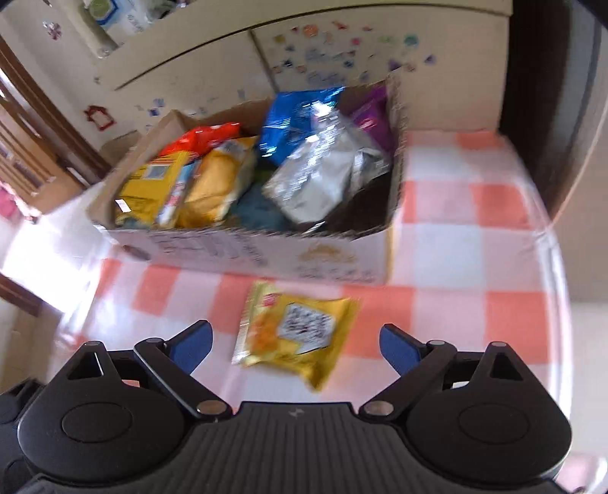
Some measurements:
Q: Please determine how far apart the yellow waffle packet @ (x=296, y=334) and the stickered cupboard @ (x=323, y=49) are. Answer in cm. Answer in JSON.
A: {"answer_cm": 27.3}
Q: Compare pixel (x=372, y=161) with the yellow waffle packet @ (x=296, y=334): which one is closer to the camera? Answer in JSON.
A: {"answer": "pixel (x=372, y=161)"}
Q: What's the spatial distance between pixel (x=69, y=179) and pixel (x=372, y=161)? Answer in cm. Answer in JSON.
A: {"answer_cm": 162.4}
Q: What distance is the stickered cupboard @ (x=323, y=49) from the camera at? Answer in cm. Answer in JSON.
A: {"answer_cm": 23.2}
